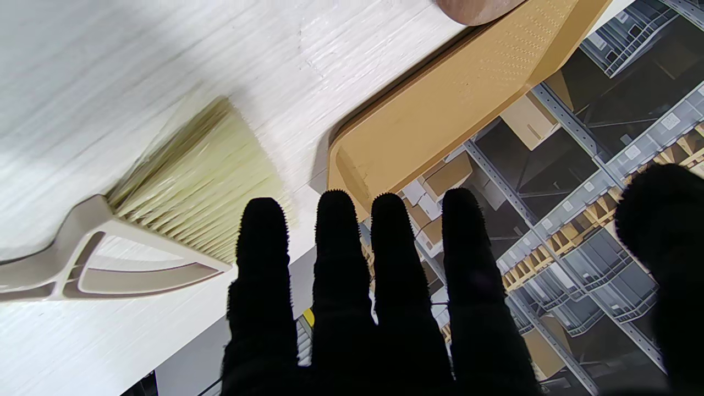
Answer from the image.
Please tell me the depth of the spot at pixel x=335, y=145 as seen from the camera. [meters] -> The depth is 0.236 meters.
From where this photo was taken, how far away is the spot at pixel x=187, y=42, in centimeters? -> Close to 11.7 centimeters.
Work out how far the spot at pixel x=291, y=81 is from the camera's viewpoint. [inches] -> The camera is 6.5 inches from the spot at pixel x=291, y=81.
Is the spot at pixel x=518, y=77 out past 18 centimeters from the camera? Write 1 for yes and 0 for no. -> 1
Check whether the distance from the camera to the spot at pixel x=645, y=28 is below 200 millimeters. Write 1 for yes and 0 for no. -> 0
